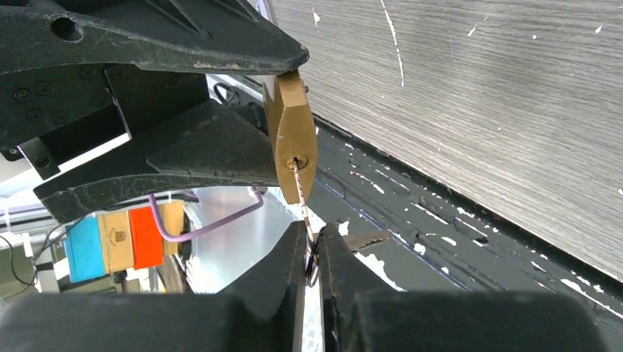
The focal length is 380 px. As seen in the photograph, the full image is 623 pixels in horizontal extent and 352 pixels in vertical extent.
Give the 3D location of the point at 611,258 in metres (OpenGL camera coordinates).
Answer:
(0.175, -0.048, -0.216)

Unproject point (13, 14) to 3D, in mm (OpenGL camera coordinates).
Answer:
(-92, 50, -119)

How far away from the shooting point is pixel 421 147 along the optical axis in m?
0.319

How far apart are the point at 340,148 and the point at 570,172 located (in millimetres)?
222

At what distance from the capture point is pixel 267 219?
0.571m

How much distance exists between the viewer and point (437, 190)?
315mm

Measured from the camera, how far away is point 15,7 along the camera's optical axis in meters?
0.120

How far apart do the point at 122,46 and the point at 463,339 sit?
13.9 cm

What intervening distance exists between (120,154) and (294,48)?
4.14 inches

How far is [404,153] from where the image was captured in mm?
335

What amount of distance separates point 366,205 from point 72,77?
11.13 inches

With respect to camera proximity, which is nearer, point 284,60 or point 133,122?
point 284,60

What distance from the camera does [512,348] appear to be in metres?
0.030

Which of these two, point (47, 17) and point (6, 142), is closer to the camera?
point (47, 17)

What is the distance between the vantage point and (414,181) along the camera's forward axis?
0.333 metres

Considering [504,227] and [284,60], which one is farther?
[504,227]

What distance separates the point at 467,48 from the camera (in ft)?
0.890
